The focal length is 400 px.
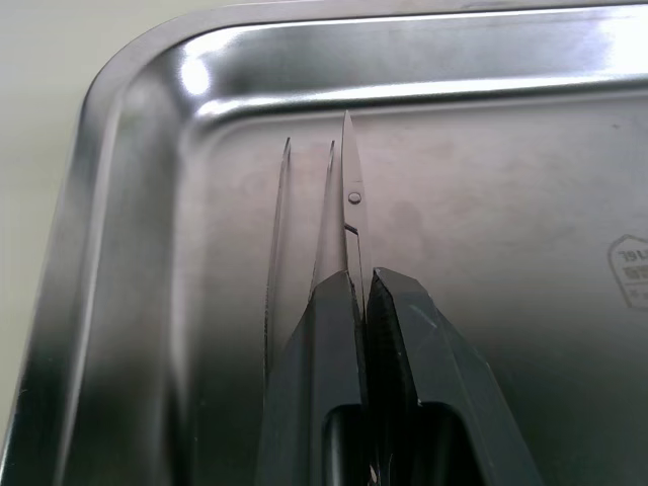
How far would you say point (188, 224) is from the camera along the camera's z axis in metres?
0.116

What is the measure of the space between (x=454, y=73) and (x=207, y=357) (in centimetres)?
12.7

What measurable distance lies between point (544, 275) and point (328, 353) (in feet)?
0.257

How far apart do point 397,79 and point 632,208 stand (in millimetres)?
86

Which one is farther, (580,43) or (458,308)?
(580,43)

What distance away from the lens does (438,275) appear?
0.110 meters

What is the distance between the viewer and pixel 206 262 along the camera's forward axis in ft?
0.364

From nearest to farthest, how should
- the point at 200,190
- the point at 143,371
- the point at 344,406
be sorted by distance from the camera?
1. the point at 344,406
2. the point at 143,371
3. the point at 200,190

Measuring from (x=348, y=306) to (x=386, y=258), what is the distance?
0.038 m

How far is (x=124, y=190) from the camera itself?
0.106 meters

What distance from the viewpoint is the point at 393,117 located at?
0.137 metres

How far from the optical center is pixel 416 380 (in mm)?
60

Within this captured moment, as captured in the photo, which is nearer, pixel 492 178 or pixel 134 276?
pixel 134 276

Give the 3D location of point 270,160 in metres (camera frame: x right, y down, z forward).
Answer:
(-0.017, -0.026, 0.127)

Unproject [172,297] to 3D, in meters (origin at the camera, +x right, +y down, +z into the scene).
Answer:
(-0.040, 0.015, 0.105)

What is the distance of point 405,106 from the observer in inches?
5.52

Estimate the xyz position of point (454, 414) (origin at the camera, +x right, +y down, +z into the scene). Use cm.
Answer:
(1.9, 2.5, 5.7)

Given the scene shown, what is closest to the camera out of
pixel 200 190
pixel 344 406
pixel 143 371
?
pixel 344 406

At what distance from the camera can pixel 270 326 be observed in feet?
0.330

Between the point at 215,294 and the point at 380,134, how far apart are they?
74 millimetres

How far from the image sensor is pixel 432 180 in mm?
126

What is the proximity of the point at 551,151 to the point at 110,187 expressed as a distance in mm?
135

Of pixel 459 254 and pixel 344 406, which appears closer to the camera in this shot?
pixel 344 406
